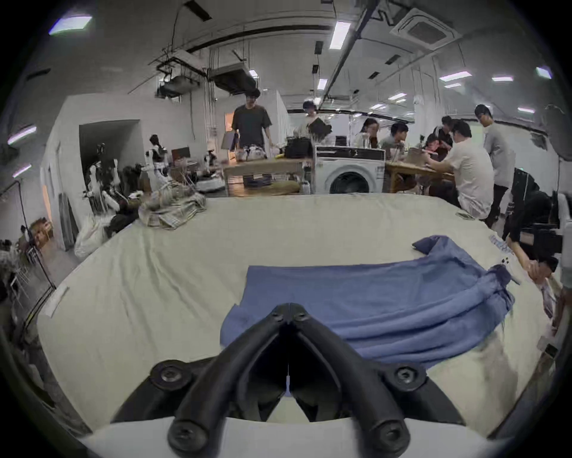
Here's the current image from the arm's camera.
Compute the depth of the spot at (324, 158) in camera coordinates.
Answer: Close to 47.3 inches.
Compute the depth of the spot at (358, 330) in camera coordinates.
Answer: Close to 8.6 inches.
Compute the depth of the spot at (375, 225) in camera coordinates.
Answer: Close to 21.4 inches.
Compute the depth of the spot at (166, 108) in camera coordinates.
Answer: Close to 135.5 inches.
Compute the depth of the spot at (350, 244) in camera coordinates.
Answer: Close to 17.6 inches.
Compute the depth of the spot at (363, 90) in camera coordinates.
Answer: Close to 214.9 inches.
